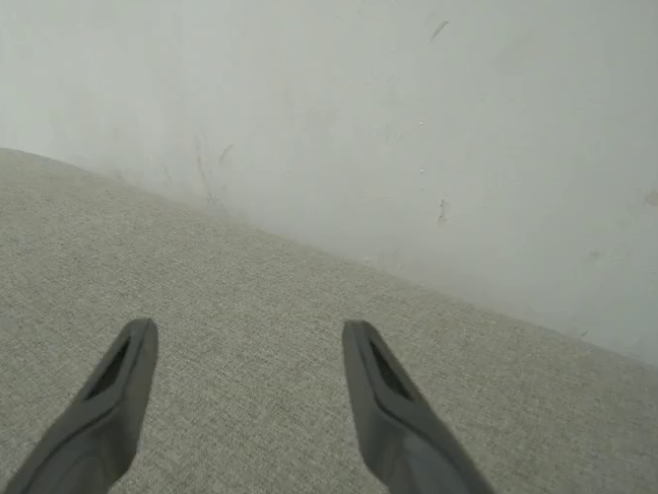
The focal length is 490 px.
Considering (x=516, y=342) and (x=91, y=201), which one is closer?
(x=516, y=342)

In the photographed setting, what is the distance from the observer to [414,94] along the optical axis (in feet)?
1.214

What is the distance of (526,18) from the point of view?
0.316m

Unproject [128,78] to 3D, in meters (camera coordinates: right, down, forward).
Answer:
(-0.223, -0.188, 0.522)

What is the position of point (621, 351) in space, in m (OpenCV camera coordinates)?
(0.201, 0.074, 0.369)

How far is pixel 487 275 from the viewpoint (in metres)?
0.400

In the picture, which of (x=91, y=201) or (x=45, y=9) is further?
(x=45, y=9)

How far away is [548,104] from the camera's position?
1.082 ft

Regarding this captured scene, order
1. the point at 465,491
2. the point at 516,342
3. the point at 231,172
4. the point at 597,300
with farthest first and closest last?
the point at 231,172 > the point at 597,300 > the point at 516,342 > the point at 465,491

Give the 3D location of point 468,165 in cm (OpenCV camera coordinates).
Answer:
(9.7, -5.8, 37.2)

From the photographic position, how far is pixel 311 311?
254mm

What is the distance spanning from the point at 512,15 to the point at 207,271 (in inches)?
9.46

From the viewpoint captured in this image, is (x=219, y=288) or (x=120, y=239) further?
(x=120, y=239)

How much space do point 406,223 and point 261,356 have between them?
0.234m

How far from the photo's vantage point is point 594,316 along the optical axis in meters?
0.371

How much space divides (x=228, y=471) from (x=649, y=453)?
0.520 feet

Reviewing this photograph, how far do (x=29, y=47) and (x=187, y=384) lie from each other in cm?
61.3

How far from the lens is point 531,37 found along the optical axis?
0.319 m

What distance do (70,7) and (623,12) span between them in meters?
0.527

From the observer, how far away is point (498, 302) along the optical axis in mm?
403

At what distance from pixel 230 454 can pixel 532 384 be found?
13.6 cm

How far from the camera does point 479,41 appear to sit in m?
0.335

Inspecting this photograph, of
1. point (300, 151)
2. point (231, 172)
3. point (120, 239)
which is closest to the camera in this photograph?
point (120, 239)
